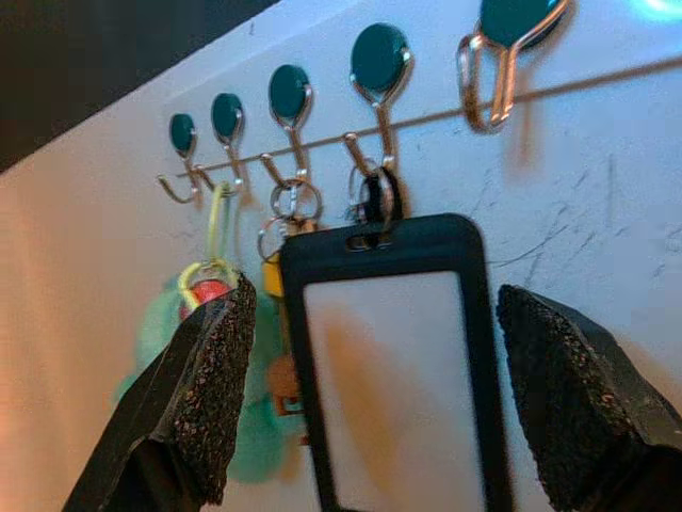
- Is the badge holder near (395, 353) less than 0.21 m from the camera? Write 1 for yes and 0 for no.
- 1
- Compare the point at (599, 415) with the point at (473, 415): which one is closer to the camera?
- The point at (599, 415).
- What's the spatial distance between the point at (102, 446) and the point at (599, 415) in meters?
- ~0.077 m.
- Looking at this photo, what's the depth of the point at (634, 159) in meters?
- ~0.090 m.
